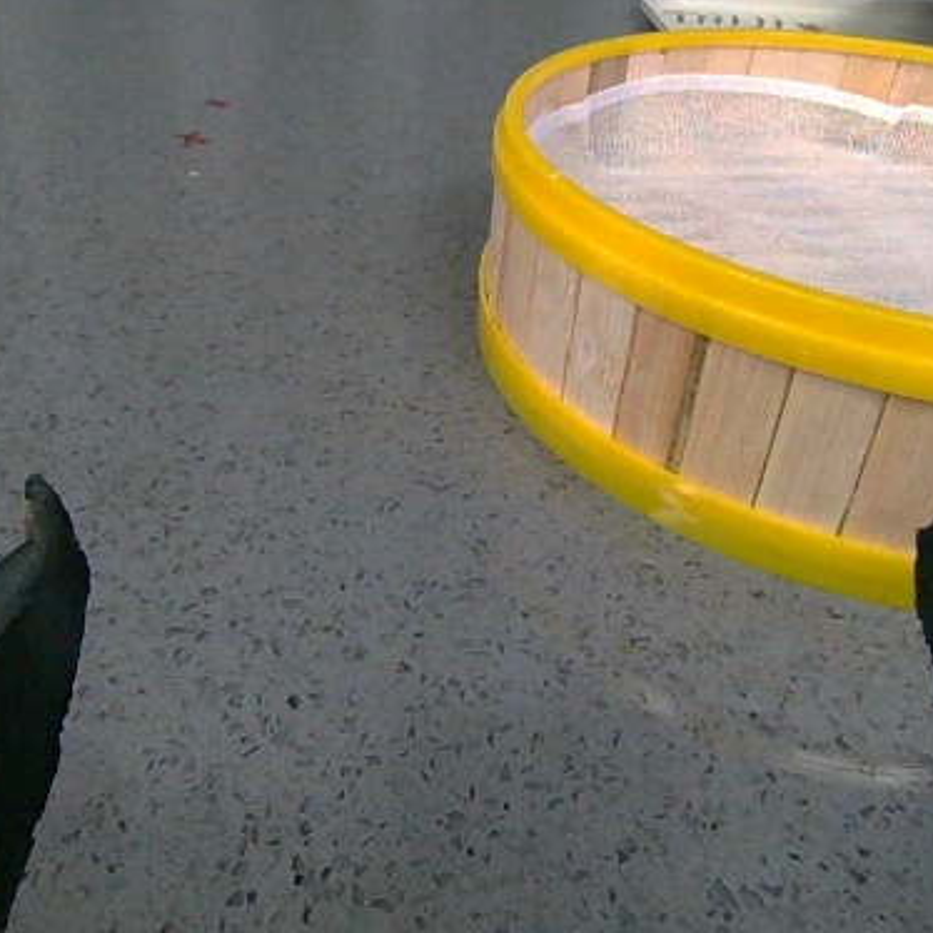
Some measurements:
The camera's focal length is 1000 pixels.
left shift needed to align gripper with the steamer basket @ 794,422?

no

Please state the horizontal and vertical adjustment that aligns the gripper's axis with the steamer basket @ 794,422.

You'd move 3 inches to the right and 2 inches down.

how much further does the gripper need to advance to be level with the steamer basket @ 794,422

Estimated 4 inches.

